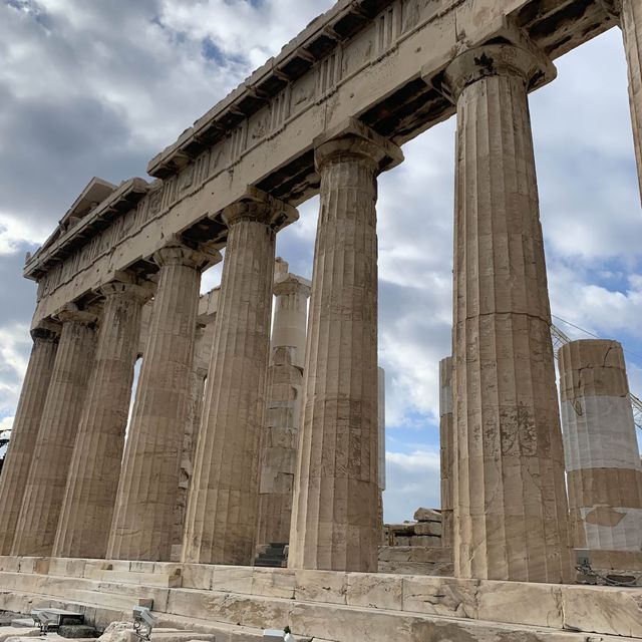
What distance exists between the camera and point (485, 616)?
896 centimetres

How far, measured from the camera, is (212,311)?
31500 millimetres

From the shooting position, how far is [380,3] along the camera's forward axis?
52.5 feet

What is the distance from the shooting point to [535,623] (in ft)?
27.1

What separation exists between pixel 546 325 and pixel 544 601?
490 cm

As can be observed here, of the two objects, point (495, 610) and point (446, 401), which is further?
point (446, 401)

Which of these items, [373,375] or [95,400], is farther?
[95,400]

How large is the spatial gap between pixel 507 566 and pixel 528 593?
130 centimetres

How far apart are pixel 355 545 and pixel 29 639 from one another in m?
6.08

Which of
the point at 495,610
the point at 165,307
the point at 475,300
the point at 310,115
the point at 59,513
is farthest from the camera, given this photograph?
the point at 59,513

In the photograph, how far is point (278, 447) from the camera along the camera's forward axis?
26172mm

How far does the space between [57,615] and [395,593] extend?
604 cm

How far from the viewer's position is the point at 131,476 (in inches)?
768

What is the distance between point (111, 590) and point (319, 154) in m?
11.3

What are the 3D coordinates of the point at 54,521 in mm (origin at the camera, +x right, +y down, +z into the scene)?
(-10418, 7828, 25672)

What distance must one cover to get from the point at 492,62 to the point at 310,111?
572cm

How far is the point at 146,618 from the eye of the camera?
827cm

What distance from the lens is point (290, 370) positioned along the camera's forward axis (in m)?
27.7

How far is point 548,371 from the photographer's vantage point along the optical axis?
1104 cm

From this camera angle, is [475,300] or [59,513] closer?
[475,300]

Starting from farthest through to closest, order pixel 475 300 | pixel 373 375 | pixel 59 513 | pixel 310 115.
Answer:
1. pixel 59 513
2. pixel 310 115
3. pixel 373 375
4. pixel 475 300

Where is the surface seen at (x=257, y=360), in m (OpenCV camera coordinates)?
(-1.73, 1.08, 17.86)

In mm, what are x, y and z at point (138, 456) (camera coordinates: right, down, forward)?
(-5466, 4081, 19703)
